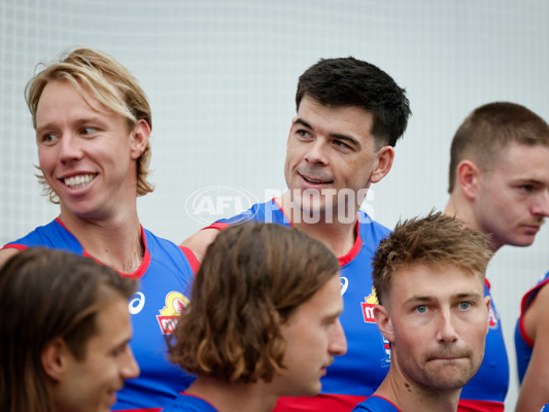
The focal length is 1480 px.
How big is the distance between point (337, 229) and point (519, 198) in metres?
1.47

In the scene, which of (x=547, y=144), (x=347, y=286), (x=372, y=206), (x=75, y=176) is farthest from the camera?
(x=372, y=206)

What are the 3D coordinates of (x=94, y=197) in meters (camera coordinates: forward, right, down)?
(4.43, -0.54, -0.03)

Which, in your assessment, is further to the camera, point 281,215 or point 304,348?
point 281,215

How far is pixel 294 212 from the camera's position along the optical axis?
5508 mm

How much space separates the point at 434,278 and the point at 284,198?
139cm

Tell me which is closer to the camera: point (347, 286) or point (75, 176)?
point (75, 176)

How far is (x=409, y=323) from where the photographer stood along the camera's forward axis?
4.20 meters

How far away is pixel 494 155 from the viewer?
6.90 metres

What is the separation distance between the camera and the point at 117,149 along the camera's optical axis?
4.53 meters

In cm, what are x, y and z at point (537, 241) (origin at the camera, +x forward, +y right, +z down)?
(1227, 218, 29)

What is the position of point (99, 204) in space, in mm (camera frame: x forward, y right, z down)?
(4444, -525, -5)

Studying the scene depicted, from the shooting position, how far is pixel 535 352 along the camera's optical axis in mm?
6093

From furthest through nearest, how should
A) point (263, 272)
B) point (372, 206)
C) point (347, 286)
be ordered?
point (372, 206), point (347, 286), point (263, 272)

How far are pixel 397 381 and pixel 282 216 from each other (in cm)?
133

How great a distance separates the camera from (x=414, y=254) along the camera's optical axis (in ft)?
14.4

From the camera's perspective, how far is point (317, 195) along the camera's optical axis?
530 centimetres

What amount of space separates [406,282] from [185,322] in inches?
44.4

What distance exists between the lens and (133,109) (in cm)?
468

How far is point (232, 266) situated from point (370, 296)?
6.63ft

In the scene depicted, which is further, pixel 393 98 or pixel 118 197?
pixel 393 98

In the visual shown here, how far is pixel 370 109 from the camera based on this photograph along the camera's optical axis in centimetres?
544

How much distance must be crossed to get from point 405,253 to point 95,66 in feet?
3.69
